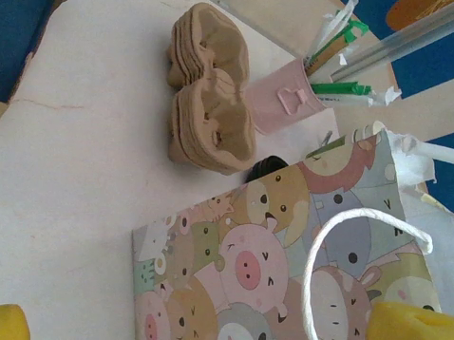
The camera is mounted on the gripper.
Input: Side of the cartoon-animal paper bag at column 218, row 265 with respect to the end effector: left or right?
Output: right
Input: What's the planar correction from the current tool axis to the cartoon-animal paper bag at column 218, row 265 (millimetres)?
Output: right: 19 millimeters and down: 108 millimeters
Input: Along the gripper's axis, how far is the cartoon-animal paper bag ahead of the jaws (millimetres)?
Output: 162 millimeters
